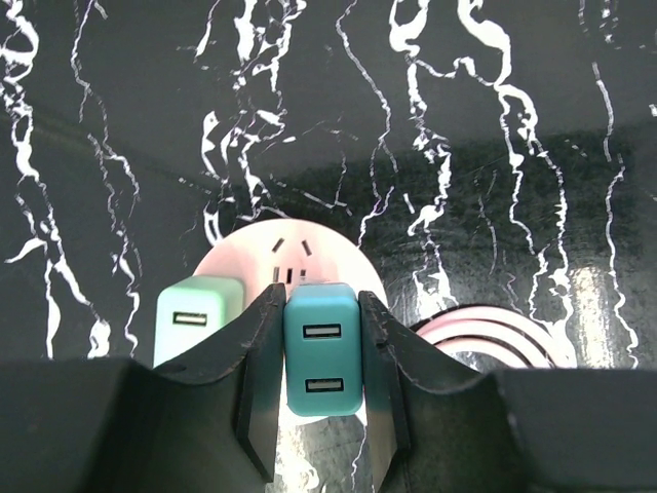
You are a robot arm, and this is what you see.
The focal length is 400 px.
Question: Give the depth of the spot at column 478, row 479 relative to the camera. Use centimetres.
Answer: About 3.9 centimetres from the camera.

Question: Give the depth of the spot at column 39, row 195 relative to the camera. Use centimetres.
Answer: About 22.0 centimetres from the camera.

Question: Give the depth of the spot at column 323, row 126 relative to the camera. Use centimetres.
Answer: About 21.8 centimetres from the camera.

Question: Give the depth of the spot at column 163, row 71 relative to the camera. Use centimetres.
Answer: About 21.8 centimetres from the camera.

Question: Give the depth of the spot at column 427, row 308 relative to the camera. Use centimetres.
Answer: About 22.0 centimetres from the camera.

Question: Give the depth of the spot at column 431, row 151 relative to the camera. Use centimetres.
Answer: About 21.8 centimetres from the camera.

